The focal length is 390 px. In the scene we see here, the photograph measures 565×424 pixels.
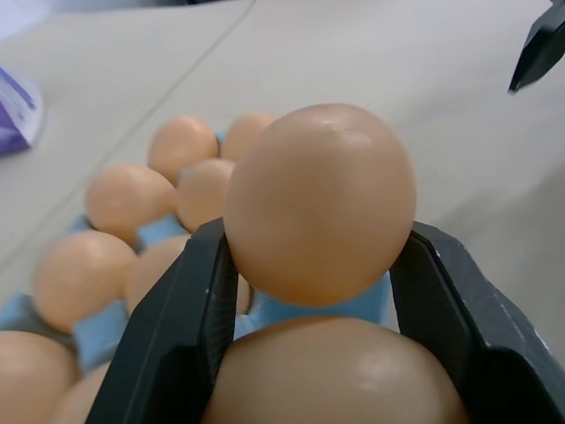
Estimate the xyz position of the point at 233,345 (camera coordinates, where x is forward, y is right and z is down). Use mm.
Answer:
(74, -9, 25)

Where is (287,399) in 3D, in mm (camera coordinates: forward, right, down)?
(62, 1, 30)

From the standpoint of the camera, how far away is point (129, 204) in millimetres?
196

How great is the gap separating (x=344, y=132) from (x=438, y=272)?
3.3cm

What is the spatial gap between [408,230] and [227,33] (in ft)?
1.774

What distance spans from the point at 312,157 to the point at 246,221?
0.74 inches

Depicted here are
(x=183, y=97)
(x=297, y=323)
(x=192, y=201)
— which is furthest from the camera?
(x=183, y=97)

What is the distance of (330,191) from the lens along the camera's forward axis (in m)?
0.075

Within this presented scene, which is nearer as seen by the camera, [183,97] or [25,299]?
[25,299]

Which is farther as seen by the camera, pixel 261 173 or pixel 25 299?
pixel 25 299

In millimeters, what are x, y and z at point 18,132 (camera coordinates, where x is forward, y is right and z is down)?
(336, -231, -70)

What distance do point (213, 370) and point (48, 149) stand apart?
369 millimetres

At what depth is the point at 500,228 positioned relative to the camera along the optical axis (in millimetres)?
201

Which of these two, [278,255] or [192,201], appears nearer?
[278,255]

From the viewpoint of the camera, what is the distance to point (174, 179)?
8.84 inches

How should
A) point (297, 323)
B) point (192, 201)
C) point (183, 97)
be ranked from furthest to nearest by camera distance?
1. point (183, 97)
2. point (192, 201)
3. point (297, 323)

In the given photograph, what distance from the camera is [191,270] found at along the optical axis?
71 mm

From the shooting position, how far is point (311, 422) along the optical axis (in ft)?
0.192

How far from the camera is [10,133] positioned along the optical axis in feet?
1.094

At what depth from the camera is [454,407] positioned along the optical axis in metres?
0.062

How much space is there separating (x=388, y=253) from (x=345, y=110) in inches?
1.27

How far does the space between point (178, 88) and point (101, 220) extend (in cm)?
26.2

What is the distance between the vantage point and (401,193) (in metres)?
0.079
